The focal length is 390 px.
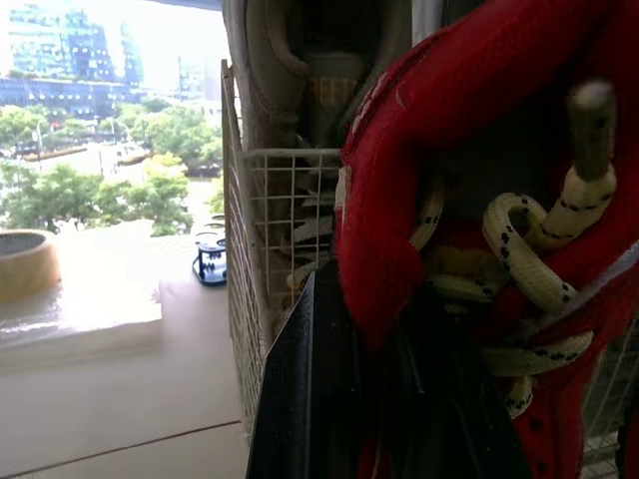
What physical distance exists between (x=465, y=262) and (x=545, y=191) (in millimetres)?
22

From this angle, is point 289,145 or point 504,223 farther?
point 289,145

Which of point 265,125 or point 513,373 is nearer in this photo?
point 513,373

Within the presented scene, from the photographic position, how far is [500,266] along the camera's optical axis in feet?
0.233

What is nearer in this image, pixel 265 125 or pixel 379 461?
pixel 379 461

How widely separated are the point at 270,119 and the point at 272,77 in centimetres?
1.7

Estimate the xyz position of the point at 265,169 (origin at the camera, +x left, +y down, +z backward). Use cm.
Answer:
(2.4, -3.0, -17.0)

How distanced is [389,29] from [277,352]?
159 millimetres

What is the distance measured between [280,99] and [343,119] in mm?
30

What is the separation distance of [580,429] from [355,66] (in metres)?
0.155

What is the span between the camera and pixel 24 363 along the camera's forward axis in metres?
0.296

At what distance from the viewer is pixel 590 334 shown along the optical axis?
0.068 m

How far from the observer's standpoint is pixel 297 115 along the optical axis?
0.580ft

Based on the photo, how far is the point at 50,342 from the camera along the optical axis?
1.052 feet

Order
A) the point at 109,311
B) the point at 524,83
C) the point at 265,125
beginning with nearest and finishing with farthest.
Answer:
the point at 524,83, the point at 265,125, the point at 109,311

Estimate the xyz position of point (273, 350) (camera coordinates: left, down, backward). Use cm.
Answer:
(0.8, 1.8, -6.3)

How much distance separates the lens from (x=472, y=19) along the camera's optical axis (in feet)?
0.199

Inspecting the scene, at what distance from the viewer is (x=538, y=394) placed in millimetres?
80

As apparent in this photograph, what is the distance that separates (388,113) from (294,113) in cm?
11.9

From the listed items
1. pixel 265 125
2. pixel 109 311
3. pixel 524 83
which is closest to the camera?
pixel 524 83

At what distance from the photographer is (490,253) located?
0.072 metres

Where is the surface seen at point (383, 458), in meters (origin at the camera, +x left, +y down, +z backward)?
(-0.011, 0.037, -0.067)

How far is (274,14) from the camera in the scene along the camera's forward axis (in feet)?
0.506
